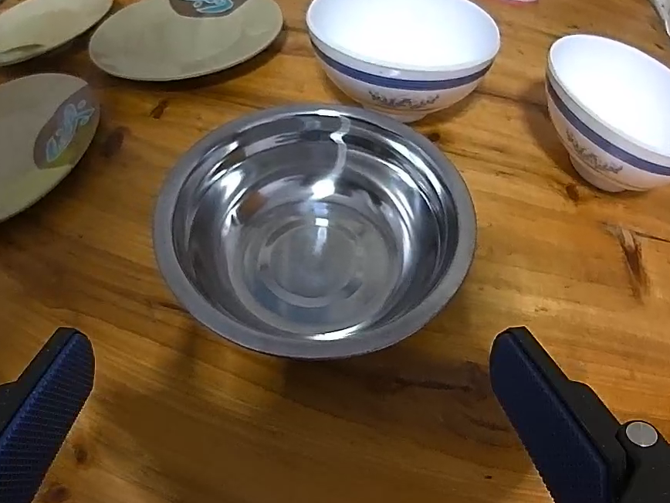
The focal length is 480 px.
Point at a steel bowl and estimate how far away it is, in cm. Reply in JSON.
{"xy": [313, 225], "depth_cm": 22.4}
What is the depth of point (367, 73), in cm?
22.7
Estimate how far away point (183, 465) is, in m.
0.154
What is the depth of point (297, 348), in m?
0.146
